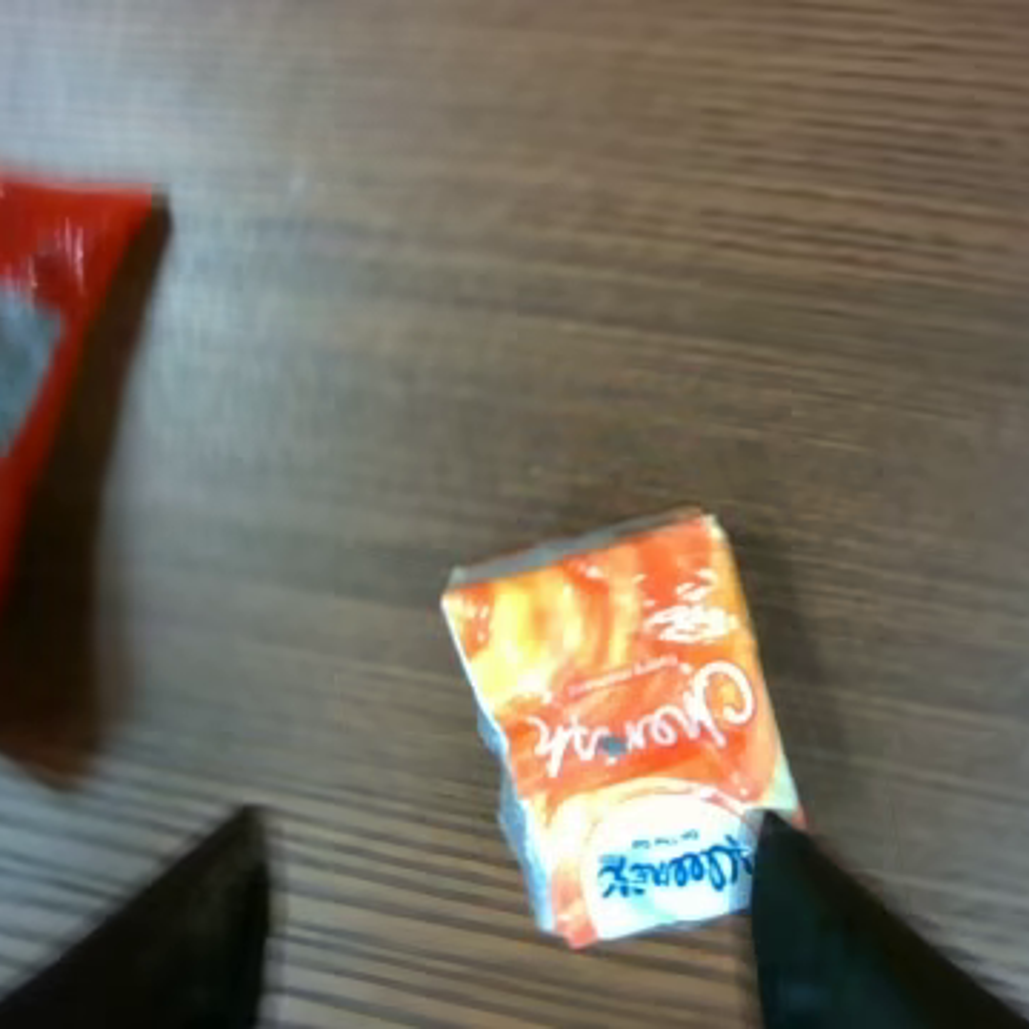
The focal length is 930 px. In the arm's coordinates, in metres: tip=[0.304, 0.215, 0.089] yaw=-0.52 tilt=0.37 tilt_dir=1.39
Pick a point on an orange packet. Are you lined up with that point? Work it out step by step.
Orange packet: pixel (595, 618)
Going straight down, the gripper lands at: (556, 691)
Offset right in the image ≈ 0.006 m
Offset up in the image ≈ 0.012 m
Image right, in the arm's axes = (cos(yaw), sin(yaw)) = (cos(-0.52), sin(-0.52)) = (0.868, -0.497)
Image up, in the arm's axes = (-sin(yaw), cos(yaw)) = (0.497, 0.868)
Move = offset right × image right + offset up × image up = 0.006 × (0.868, -0.497) + 0.012 × (0.497, 0.868) = (0.011, 0.007) m
New position = tip + move = (0.304, 0.215) + (0.011, 0.007) = (0.315, 0.222) m
Length of the move = √(0.011² + 0.007²) = 0.013 m
Lined up (within 0.02 m)? 0.013 < 0.02, so yes
